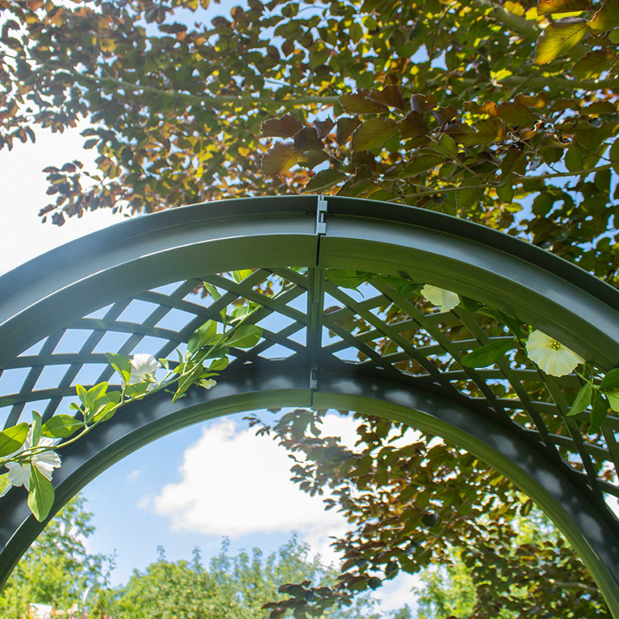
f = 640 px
how long is the thing, the green vine leaf at (487, 354)

Approx. 78 mm

Determine the length of the white morning glory flower at (551, 354).

Approx. 70 mm

Could you estimate how far the white morning glory flower at (551, 354) is from the camera?

Approx. 813 mm

How far away does the green vine leaf at (487, 354) sit from the point where this was shot?

Approx. 833 mm

